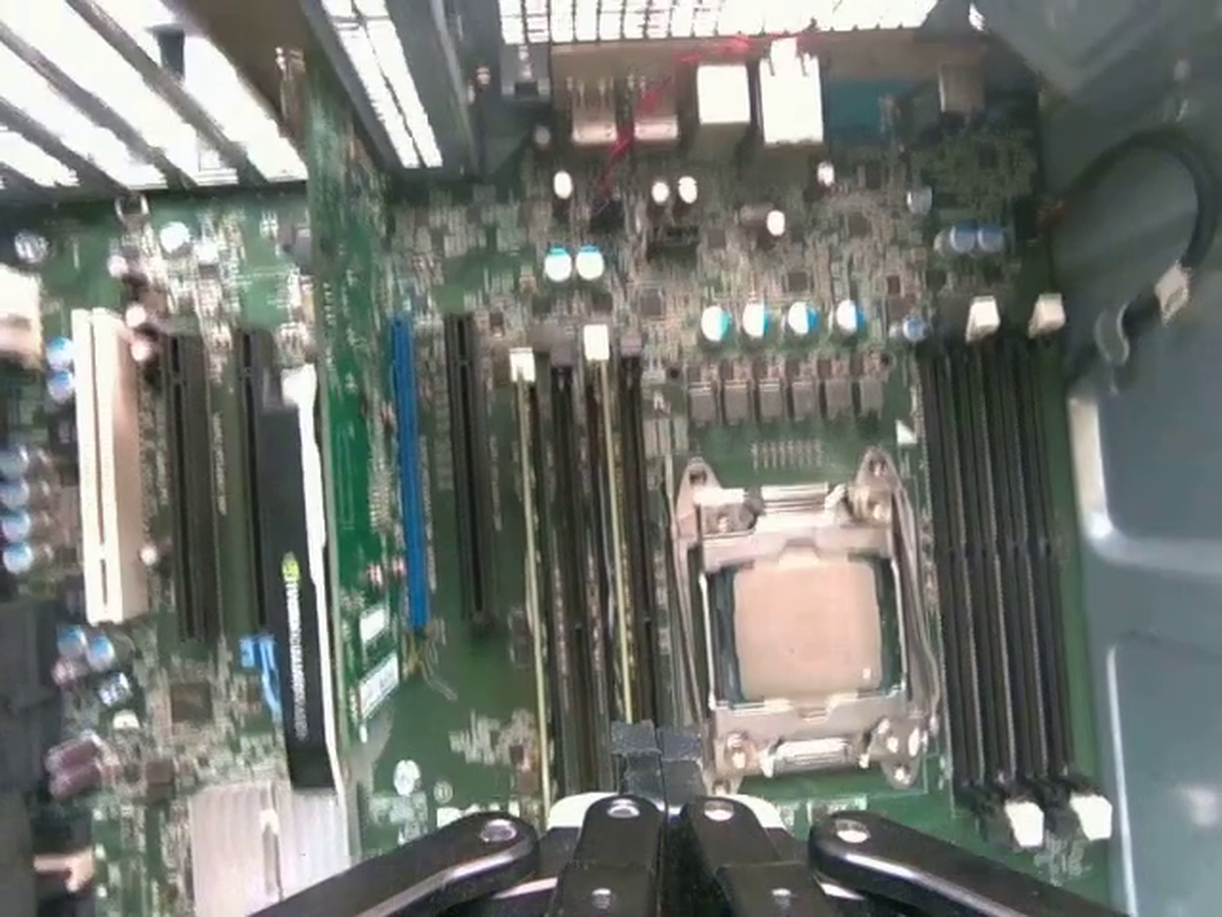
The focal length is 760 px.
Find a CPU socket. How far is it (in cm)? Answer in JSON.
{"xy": [795, 602], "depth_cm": 22.4}
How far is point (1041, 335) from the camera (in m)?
0.23
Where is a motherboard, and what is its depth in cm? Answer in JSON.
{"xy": [669, 428], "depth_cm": 23.1}
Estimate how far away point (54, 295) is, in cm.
22.2
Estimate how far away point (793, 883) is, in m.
0.09
